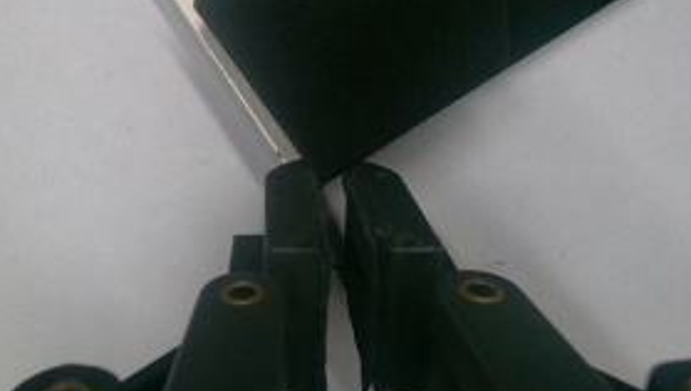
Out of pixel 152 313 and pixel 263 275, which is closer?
pixel 263 275

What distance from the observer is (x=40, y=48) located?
0.113m

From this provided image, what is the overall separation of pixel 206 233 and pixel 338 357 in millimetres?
36

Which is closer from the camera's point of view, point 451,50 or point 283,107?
point 283,107

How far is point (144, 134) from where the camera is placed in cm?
11.3

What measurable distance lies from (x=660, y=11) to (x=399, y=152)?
8.0cm

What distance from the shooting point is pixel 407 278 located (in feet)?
0.246

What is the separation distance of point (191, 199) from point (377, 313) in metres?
0.053

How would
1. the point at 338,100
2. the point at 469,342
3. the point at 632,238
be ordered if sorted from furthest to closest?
the point at 632,238, the point at 338,100, the point at 469,342

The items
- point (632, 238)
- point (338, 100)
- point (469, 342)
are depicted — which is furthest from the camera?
point (632, 238)

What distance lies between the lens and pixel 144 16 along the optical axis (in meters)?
0.119

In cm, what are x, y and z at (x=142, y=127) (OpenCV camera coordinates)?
(-4.4, -1.5, 11.3)

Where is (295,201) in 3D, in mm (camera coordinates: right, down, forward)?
(-8, 1, 85)

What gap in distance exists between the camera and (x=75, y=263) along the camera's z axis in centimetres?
10.5

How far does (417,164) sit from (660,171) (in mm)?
56

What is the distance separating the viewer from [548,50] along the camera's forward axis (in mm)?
132

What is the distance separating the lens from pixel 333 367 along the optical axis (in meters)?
0.109

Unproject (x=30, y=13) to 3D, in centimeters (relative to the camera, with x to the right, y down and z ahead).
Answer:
(-7.3, -4.2, 11.4)

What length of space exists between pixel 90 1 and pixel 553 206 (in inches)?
4.53

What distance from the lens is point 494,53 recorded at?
0.422 feet

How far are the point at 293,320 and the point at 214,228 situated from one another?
0.142ft

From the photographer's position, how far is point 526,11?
13.2 centimetres

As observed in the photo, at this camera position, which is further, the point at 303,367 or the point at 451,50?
the point at 451,50
